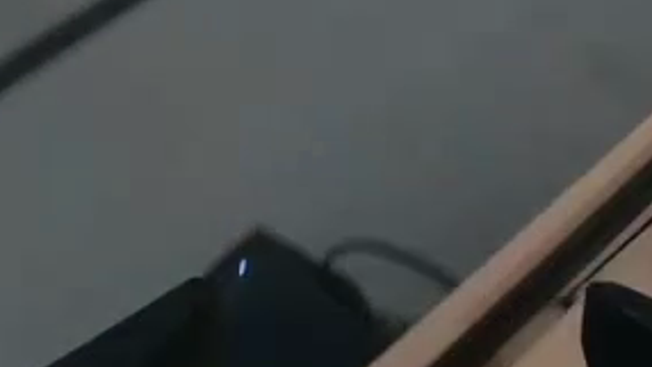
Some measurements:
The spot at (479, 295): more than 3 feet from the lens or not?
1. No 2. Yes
1
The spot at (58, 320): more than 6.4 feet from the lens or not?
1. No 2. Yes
1
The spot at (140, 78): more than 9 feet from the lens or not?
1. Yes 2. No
2
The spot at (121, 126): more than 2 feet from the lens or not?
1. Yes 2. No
1
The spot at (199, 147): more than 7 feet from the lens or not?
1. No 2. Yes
1
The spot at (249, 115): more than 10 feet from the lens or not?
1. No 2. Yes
1
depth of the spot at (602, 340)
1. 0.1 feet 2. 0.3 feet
2
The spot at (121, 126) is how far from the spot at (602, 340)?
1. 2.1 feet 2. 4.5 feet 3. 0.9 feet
2
